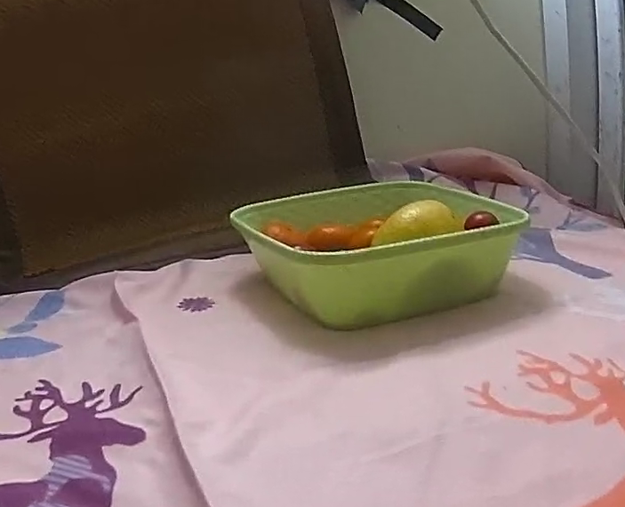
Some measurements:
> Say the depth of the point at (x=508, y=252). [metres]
0.421
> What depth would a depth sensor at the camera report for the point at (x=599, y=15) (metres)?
0.691
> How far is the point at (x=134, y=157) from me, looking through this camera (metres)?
0.598
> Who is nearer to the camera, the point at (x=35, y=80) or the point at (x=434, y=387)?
point at (x=434, y=387)
